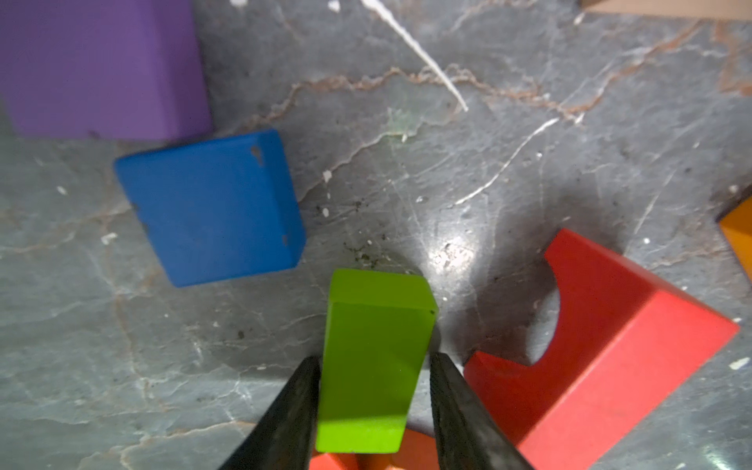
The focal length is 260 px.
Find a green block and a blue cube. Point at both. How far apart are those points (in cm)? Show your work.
Green block: at (382, 306), depth ≈ 7.1 cm
Blue cube: at (210, 193), depth ≈ 5.5 cm
Difference in the image plane ≈ 4.5 cm
Depth difference = 7.1 − 5.5 = 1.6 cm
Total distance = √(difference in the image plane² + depth difference²) = √(4.5² + 1.6²) = 4.8 cm
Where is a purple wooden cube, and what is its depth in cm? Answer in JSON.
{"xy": [100, 64], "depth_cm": 4.5}
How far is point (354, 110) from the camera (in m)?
0.07
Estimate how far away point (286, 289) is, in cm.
8.3
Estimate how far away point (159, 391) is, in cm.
9.5
